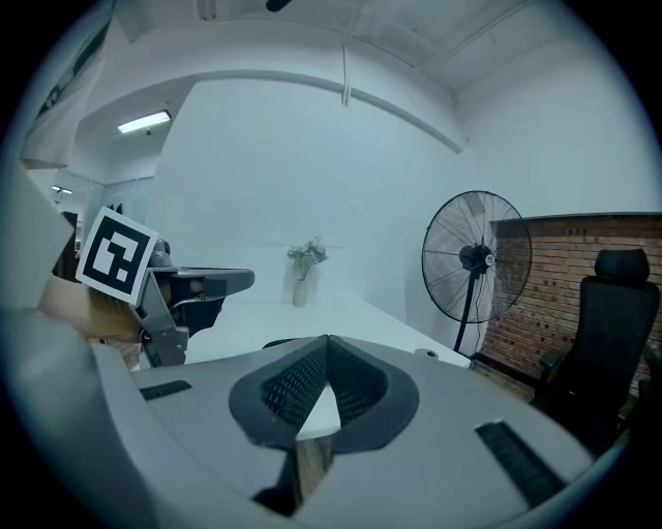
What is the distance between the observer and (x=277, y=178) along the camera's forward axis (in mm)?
688

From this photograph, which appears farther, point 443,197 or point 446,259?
point 443,197

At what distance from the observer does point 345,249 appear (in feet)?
2.639

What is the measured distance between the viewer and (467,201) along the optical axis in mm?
691

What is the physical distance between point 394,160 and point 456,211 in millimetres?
499

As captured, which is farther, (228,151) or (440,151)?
(440,151)

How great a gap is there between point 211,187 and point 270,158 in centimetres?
32.0

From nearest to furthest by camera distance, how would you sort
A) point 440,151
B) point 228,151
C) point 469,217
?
point 228,151 < point 469,217 < point 440,151

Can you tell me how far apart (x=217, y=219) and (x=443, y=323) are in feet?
5.496

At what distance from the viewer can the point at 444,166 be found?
1.019 meters

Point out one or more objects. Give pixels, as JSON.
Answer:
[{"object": "pedestal fan", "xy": [477, 258]}]

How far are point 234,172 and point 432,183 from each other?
128.5 cm

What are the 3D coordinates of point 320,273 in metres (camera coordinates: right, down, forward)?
(-0.052, 0.061, 0.771)

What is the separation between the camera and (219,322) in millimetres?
455

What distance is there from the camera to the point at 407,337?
1.474 ft

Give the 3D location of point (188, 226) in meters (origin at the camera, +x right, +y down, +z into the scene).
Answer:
(-0.667, -0.161, 0.578)

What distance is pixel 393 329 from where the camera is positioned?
509mm

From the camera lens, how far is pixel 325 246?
2.532 ft
